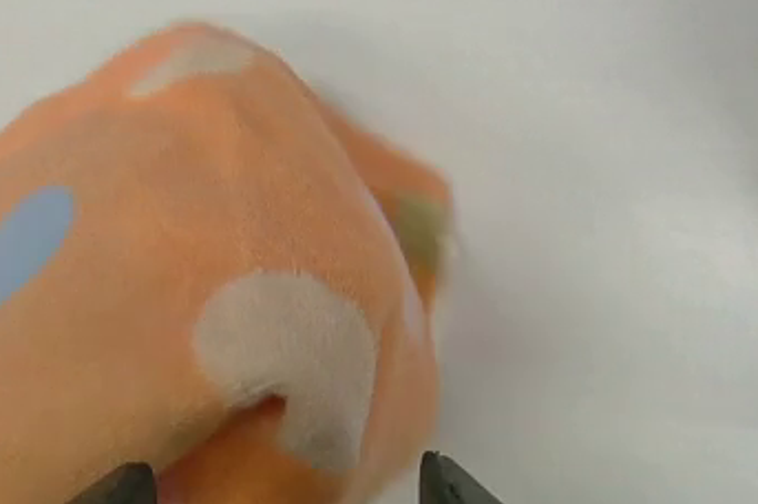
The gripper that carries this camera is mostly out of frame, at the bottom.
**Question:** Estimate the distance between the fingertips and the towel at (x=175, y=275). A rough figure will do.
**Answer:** roughly 6 cm

